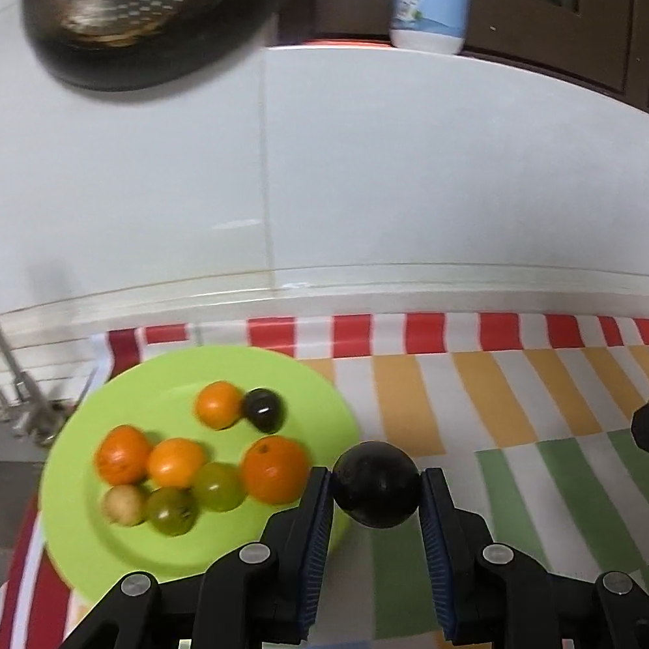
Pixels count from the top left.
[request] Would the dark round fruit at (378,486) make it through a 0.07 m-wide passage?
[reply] Yes
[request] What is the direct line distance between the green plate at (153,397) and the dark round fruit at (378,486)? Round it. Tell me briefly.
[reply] Roughly 0.23 m in a straight line.
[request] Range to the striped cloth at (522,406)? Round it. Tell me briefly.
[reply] Roughly 0.30 m.
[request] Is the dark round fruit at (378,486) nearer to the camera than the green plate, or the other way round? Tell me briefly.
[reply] The dark round fruit is the nearer one.
